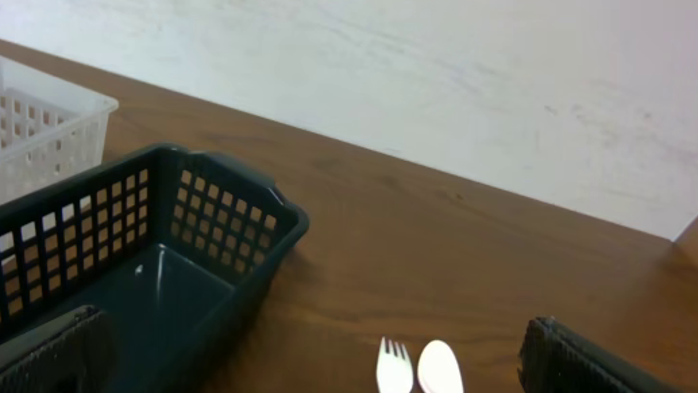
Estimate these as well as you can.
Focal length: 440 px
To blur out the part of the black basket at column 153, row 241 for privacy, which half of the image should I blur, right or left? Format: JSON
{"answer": "left"}
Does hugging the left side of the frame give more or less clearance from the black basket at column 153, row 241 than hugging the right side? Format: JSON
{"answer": "less"}
